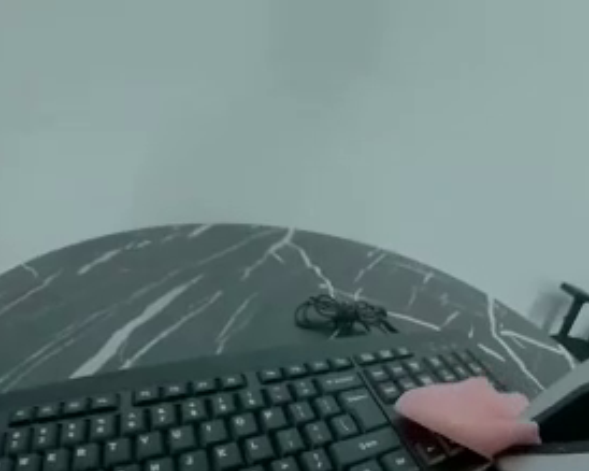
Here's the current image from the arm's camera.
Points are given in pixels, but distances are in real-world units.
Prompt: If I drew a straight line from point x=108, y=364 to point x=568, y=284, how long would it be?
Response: 125 centimeters.

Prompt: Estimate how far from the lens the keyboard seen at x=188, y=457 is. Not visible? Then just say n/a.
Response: 16 centimeters.

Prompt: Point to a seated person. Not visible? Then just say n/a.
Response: n/a

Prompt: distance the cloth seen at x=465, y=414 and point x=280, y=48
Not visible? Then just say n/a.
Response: 76 centimeters.

